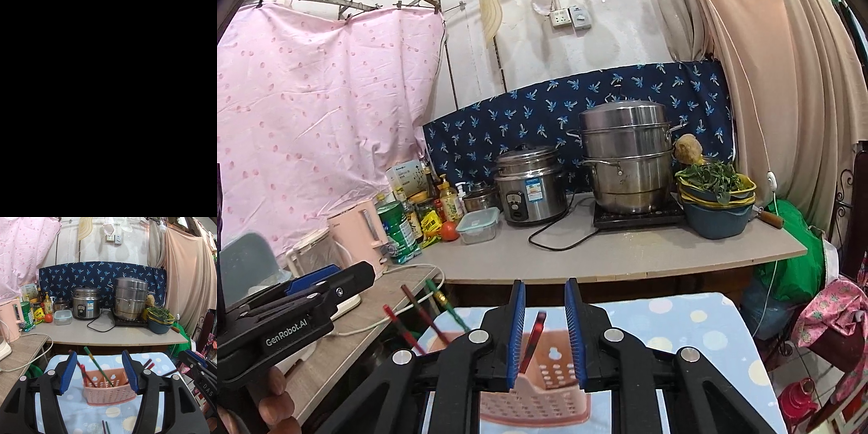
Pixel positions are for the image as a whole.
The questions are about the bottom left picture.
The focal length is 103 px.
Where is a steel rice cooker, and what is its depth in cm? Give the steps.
Pixel: (86, 304)
Edge pixels: (72, 303), (99, 303)
Size in pixels = 99 − 72 = 27 px
Real size ≈ 22.2 cm
Depth = focal length × real size ÷ size in pixels = 103 × 22.2 ÷ 27 = 84.7 cm
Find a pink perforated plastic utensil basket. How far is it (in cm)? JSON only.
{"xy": [110, 392], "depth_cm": 23.8}
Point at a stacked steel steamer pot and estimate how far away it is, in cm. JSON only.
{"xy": [130, 299], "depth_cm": 69.4}
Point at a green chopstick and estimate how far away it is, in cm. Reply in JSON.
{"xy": [98, 366], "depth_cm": 27.0}
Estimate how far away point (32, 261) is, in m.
0.70
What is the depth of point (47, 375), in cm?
6.9
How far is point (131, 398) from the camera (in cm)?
29.8
